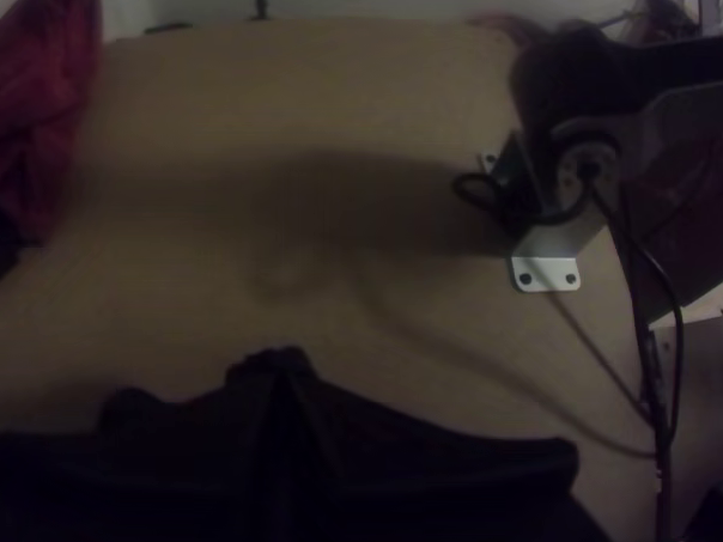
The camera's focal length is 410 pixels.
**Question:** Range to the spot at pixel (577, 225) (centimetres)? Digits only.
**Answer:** 23.6

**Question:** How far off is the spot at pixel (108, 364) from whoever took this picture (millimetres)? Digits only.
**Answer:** 210

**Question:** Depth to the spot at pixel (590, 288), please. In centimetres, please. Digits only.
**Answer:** 26.8

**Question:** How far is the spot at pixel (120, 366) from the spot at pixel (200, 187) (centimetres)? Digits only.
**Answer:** 13.6

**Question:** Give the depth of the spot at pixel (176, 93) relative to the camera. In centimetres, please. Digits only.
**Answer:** 31.3

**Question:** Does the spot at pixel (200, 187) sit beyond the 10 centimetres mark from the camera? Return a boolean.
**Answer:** true

